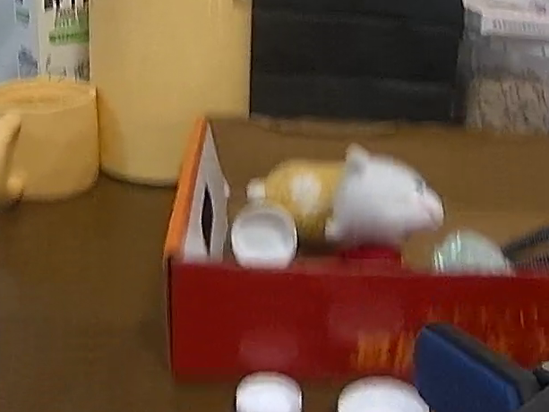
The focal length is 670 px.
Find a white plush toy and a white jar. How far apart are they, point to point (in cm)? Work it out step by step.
White plush toy: pixel (387, 197), depth: about 35.4 cm
White jar: pixel (263, 237), depth: about 41.8 cm
Difference in the image plane: about 6.8 cm
Depth difference = 41.8 - 35.4 = 6.4 cm
Straight-line distance = sqrt(difference in the image plane^2 + depth difference^2) = sqrt(6.8^2 + 6.4^2) = 9.3 cm
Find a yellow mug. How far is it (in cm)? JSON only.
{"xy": [38, 143], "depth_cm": 50.3}
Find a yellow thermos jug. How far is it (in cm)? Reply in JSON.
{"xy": [172, 13], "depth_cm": 50.9}
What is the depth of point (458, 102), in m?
0.684
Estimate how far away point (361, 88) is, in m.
0.666
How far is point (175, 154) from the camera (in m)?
0.545
